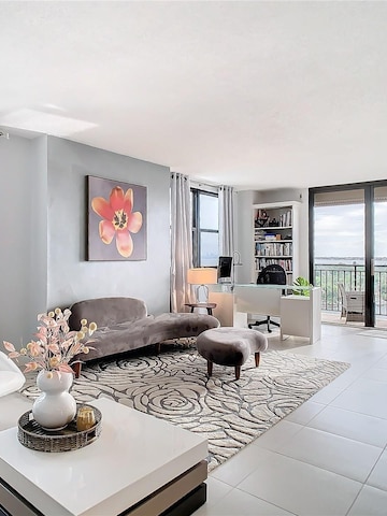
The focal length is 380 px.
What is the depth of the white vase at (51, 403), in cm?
182.8
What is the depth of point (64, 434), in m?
1.766
